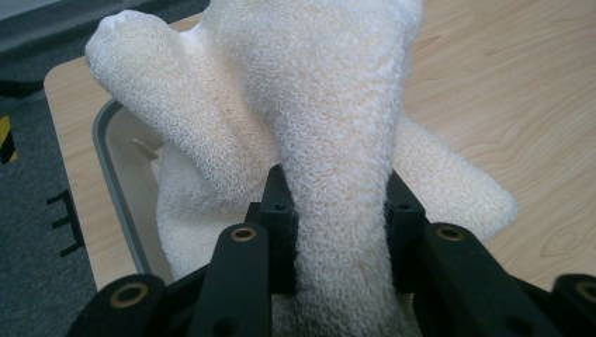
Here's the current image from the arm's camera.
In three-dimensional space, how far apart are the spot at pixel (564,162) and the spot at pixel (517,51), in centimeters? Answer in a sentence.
Taking depth into account, the spot at pixel (564,162) and the spot at pixel (517,51) are 15.7 centimeters apart.
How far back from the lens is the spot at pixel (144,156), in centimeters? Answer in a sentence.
The picture puts the spot at pixel (144,156) at a depth of 32.3 centimeters.
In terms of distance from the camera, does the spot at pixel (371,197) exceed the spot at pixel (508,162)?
no
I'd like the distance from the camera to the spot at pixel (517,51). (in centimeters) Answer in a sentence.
The estimated depth of the spot at pixel (517,51) from the camera is 39.7 centimeters.
